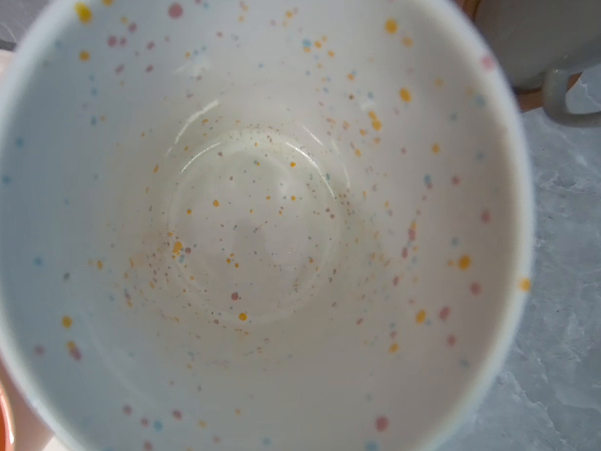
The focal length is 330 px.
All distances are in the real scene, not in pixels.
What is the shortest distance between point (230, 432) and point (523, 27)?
255 millimetres

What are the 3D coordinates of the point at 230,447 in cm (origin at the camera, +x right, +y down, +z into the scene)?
(-1.5, 4.3, 6.7)

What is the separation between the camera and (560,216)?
0.919 ft

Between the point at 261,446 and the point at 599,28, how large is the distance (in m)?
0.24

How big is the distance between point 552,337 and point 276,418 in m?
0.29

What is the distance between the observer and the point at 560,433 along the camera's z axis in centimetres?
28.6

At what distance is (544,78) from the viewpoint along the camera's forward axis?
0.23 metres

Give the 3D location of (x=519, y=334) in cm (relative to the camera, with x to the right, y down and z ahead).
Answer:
(16.2, 7.6, 27.6)

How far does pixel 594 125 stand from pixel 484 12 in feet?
0.33

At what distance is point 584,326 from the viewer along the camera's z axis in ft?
0.94

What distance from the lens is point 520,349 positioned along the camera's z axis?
27.6cm

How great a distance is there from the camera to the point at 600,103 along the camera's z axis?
28.4cm

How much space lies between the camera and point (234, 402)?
0.08m

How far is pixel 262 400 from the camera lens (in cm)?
8.3

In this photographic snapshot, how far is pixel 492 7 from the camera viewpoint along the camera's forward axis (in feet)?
0.76

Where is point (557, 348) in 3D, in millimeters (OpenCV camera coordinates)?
(193, 87, 283)
